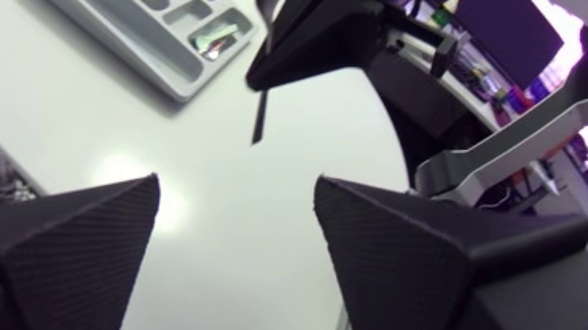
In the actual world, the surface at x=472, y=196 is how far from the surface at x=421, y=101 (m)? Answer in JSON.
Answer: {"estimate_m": 2.166}
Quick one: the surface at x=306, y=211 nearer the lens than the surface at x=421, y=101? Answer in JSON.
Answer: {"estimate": true}
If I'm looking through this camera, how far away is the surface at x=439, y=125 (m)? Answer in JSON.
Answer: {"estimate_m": 2.495}
